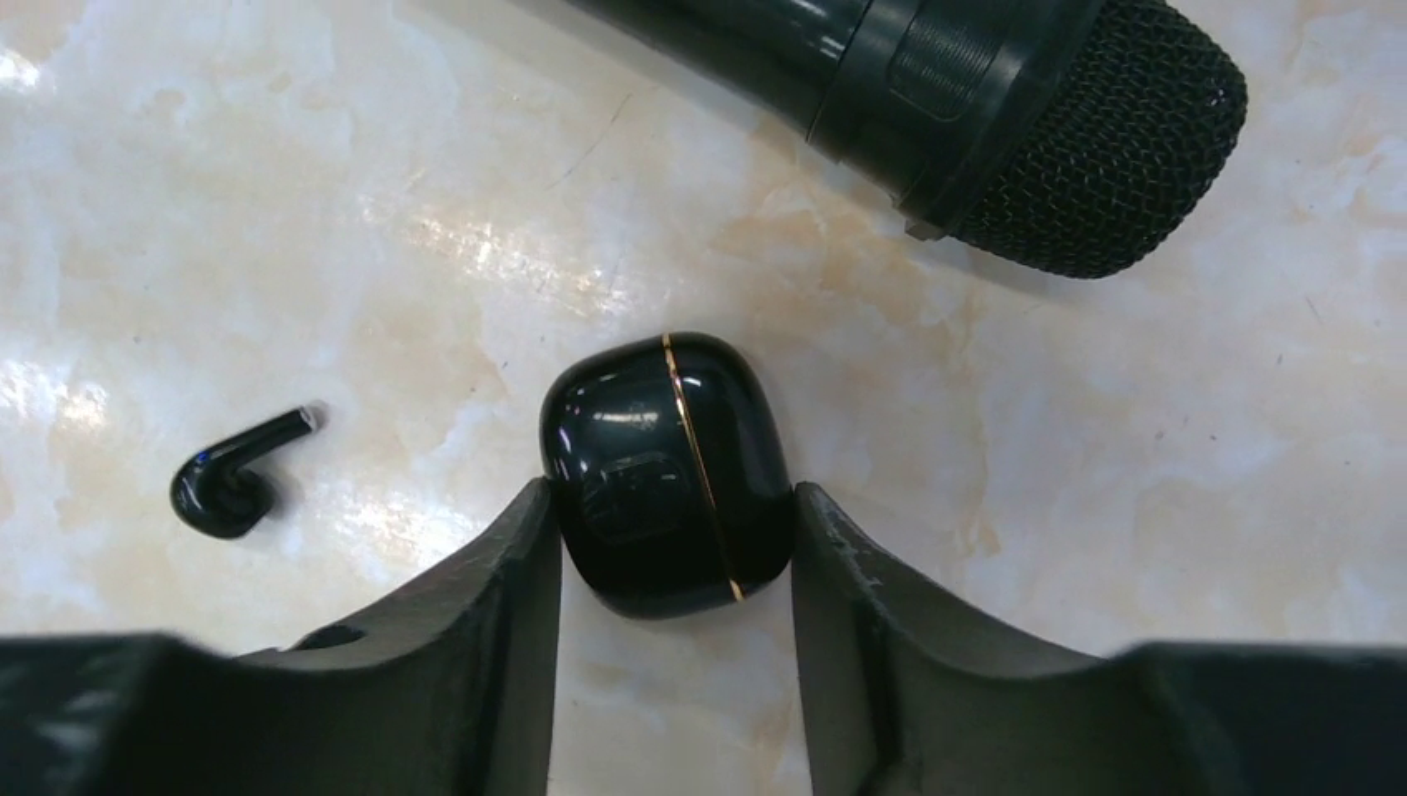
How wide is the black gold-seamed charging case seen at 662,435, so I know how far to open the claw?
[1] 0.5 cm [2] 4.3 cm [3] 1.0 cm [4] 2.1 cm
2
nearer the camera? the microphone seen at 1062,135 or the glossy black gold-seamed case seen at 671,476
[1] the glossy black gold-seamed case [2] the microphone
2
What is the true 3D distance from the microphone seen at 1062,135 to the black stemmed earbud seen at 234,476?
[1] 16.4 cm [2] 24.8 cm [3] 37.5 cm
1
